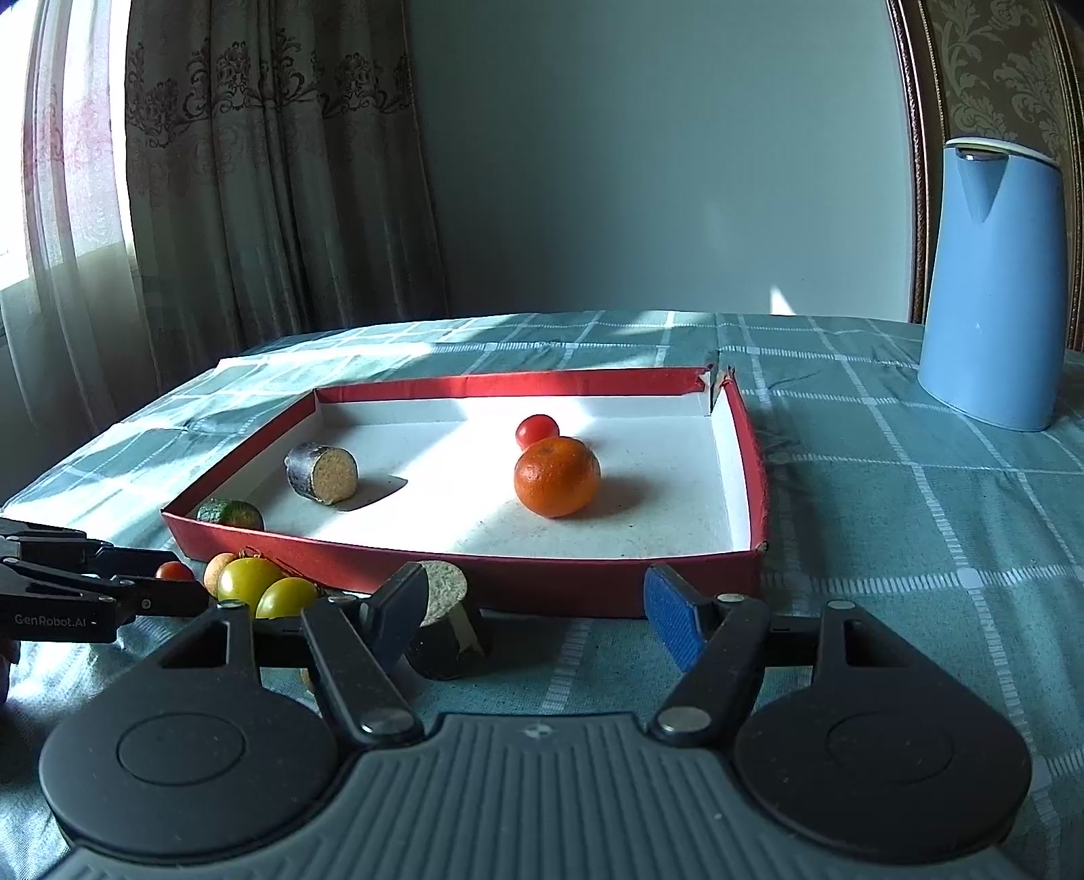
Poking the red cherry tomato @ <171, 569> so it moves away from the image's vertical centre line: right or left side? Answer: right
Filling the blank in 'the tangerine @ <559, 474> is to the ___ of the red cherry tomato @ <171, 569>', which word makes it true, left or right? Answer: right
